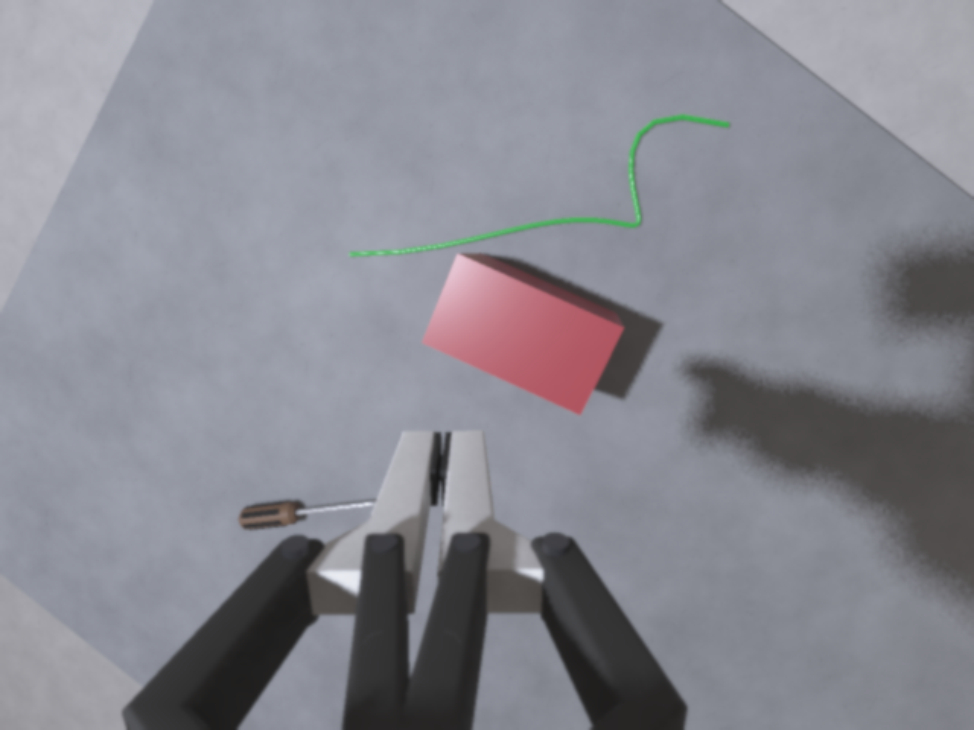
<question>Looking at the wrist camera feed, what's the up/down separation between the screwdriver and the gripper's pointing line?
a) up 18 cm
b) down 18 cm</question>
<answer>b</answer>
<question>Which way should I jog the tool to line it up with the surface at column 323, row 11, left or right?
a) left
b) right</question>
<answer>a</answer>
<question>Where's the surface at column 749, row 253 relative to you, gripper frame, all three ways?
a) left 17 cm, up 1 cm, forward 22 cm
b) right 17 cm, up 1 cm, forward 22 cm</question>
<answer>b</answer>
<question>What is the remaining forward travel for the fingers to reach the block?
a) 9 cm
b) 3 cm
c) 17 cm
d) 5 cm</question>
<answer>c</answer>
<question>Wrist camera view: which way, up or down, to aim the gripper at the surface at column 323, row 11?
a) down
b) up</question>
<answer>b</answer>
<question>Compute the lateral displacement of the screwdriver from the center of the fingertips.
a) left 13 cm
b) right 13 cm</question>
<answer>a</answer>
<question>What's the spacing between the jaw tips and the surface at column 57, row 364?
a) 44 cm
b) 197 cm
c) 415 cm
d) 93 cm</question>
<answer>a</answer>
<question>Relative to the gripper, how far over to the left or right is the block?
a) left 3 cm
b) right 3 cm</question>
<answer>b</answer>
